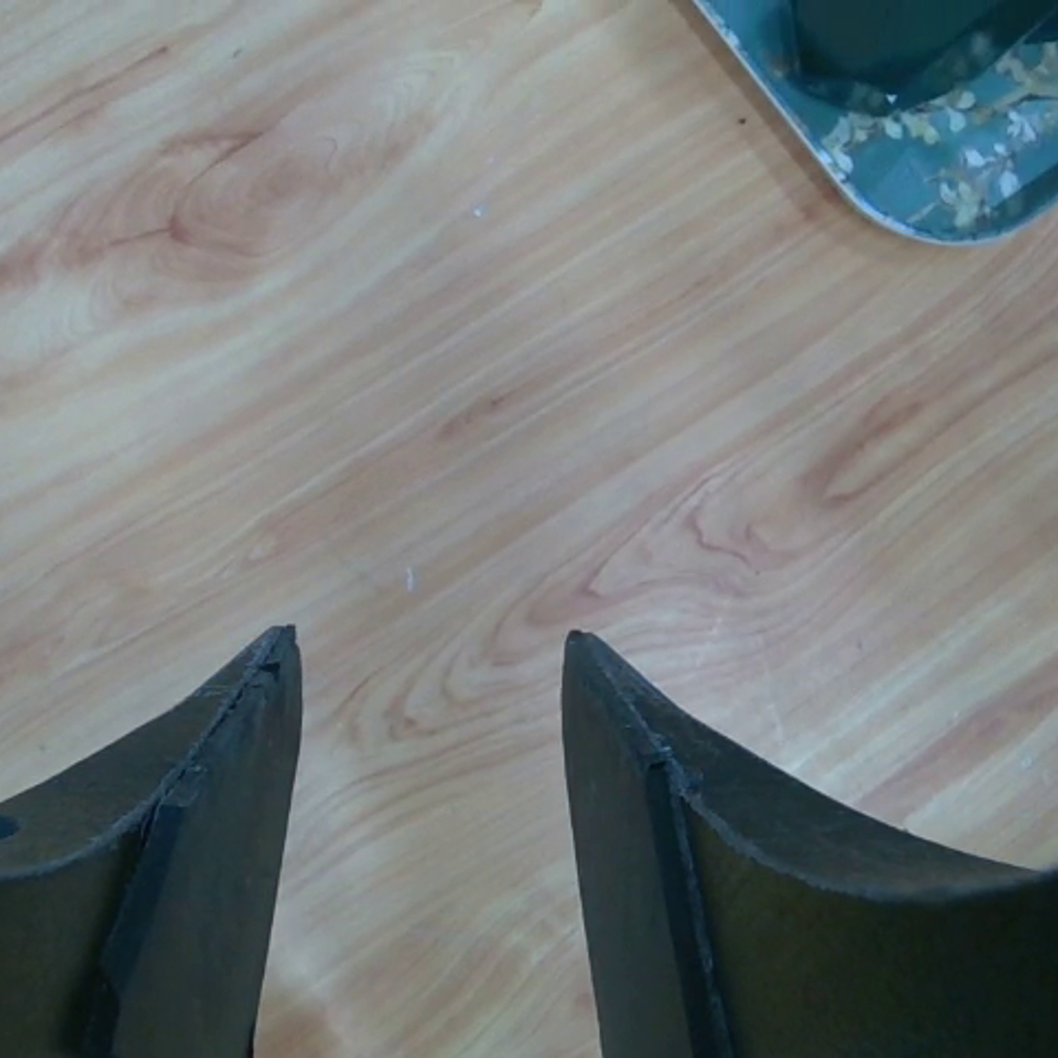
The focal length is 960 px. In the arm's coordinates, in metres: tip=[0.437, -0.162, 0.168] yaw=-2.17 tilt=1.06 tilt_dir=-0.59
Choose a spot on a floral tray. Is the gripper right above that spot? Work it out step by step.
Floral tray: at (955, 166)
Spot straight below the gripper: (432, 675)
Offset right in the image ≈ 0.175 m
Offset up in the image ≈ 0.174 m
Image right, in the arm's axes = (cos(yaw), sin(yaw)) = (cos(-2.17), sin(-2.17)) = (-0.564, -0.826)
Image up, in the arm's axes = (-sin(yaw), cos(yaw)) = (0.826, -0.564)
Move = offset right × image right + offset up × image up = 0.175 × (-0.564, -0.826) + 0.174 × (0.826, -0.564) = (0.045, -0.243) m
Target = tip + move = (0.437, -0.162) + (0.045, -0.243) = (0.482, -0.405) m
Length of the move = √(0.045² + (-0.243)²) = 0.247 m
Lined up (within 0.02 m)? 0.247 ≥ 0.02, so no
